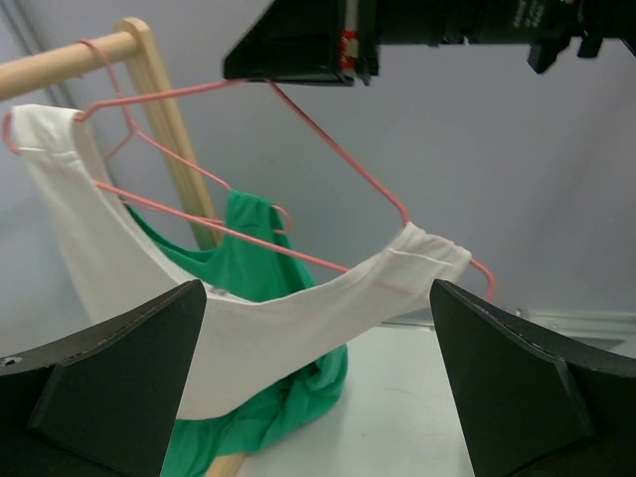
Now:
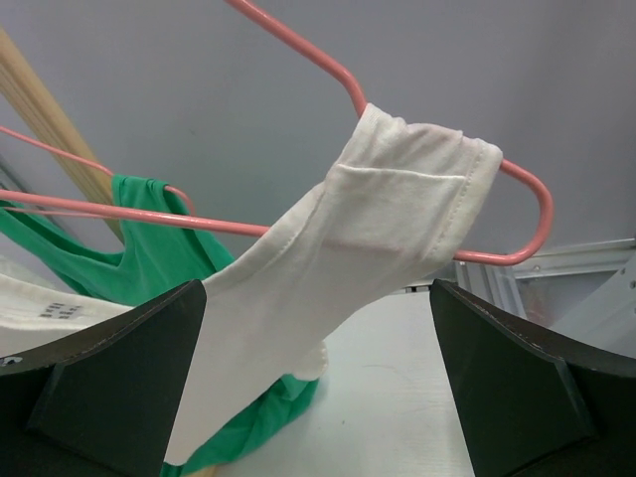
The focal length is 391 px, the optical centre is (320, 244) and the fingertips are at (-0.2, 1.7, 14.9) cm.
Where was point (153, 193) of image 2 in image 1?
[261, 208]
